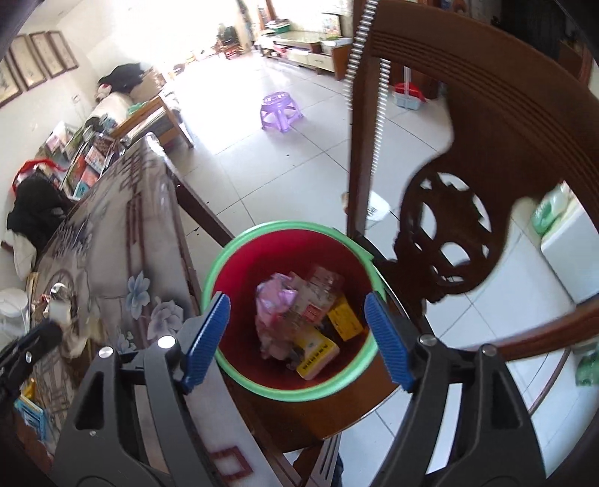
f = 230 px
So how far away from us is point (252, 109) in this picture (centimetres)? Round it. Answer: 188 centimetres.
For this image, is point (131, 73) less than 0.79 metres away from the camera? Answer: Nope.
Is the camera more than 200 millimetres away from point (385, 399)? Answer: Yep.
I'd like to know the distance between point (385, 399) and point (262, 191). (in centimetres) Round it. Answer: 117 centimetres.
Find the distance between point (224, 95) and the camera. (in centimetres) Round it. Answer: 226 centimetres.
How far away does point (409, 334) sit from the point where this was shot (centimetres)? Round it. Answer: 8 centimetres.
